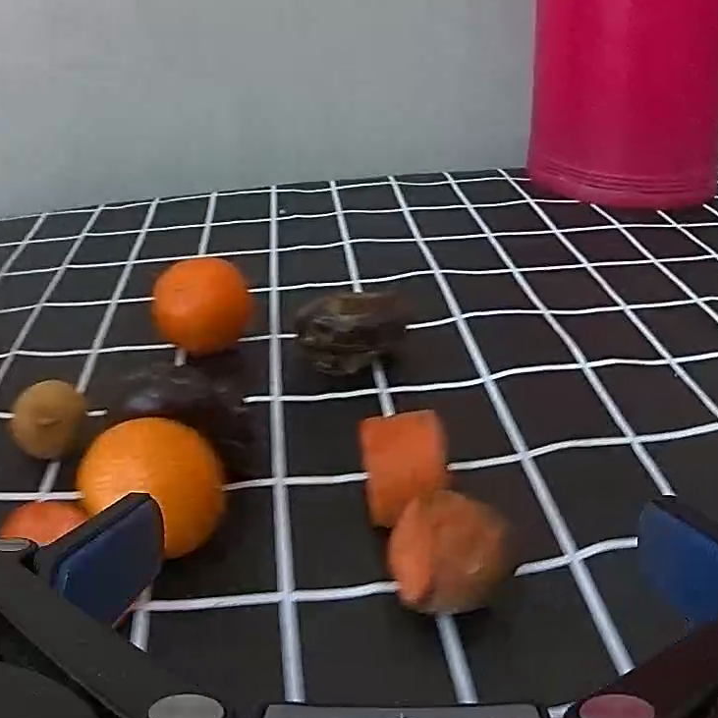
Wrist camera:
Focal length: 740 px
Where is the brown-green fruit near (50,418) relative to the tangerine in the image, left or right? left
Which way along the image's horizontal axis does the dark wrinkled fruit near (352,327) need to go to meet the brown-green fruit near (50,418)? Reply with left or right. left
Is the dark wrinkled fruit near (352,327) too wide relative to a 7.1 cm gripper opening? no
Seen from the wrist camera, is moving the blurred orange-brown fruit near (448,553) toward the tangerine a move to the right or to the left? left
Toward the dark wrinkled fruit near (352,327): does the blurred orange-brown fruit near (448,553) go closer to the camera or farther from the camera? farther
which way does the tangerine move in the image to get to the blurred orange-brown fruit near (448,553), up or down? down
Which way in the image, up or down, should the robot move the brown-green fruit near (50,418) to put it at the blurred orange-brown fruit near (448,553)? down
